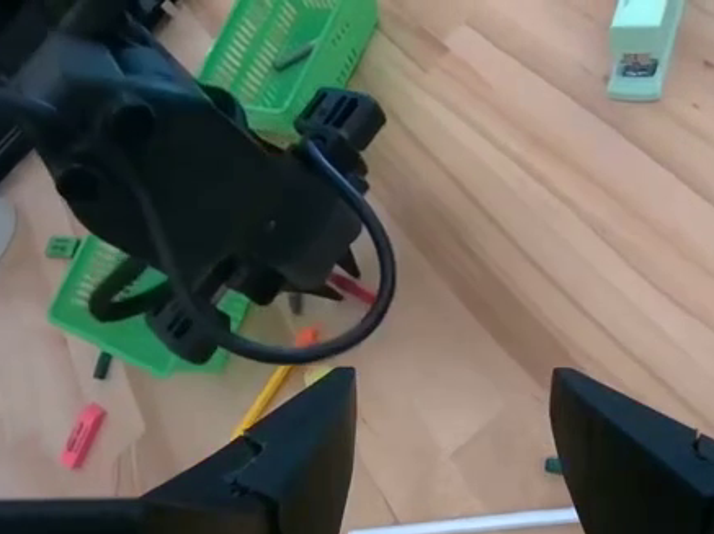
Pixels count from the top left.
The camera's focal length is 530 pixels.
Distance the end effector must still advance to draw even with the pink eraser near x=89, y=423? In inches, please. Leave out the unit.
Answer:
10.5
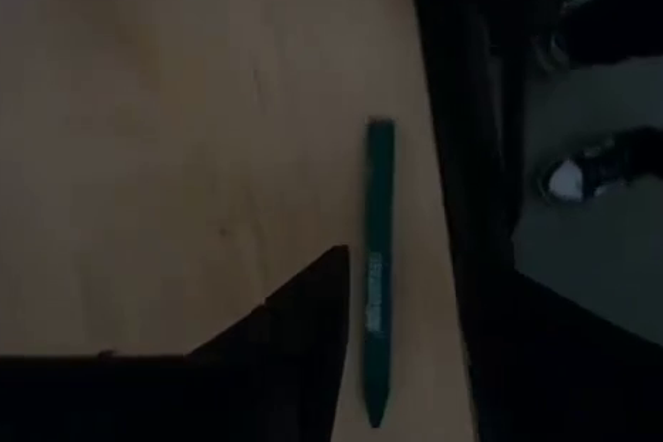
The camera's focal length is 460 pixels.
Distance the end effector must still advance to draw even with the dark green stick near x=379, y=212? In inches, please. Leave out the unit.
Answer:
1.4
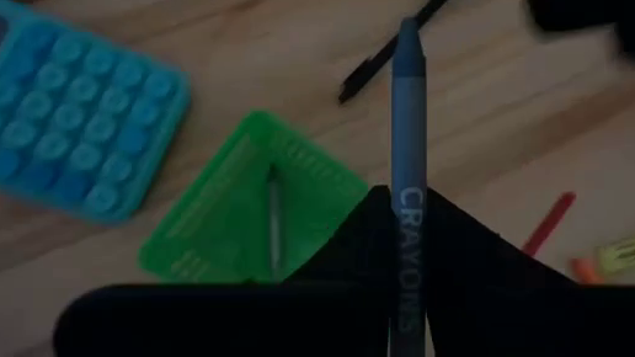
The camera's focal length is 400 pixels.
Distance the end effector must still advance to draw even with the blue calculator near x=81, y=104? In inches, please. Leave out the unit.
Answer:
5.7
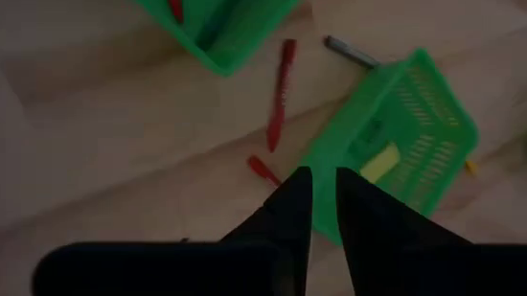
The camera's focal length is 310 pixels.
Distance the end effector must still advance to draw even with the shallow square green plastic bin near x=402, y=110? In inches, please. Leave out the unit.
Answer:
7.5
